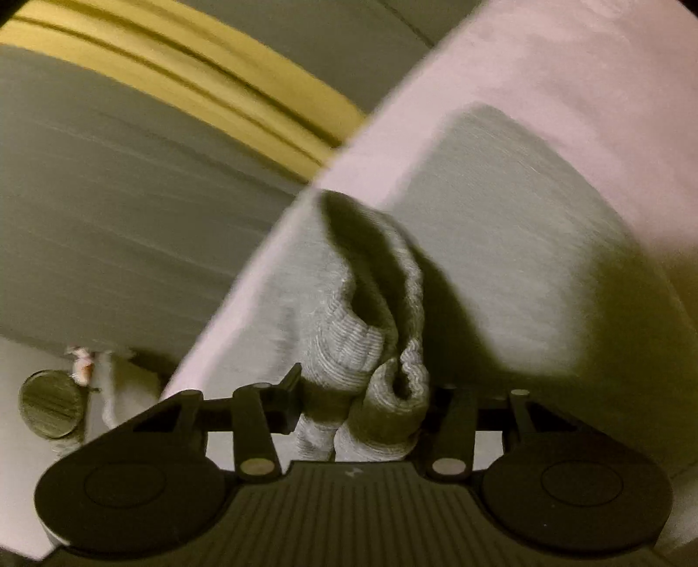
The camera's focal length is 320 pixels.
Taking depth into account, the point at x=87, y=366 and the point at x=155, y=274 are 106 centimetres apart.
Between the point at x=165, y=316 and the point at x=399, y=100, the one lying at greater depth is the point at x=165, y=316.
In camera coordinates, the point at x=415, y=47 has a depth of 82 centimetres.
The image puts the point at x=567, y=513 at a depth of 4 centimetres.
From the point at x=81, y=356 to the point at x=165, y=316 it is 88 centimetres.
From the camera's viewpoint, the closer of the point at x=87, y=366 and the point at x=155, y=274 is the point at x=155, y=274.
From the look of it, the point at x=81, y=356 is 154 centimetres from the camera.
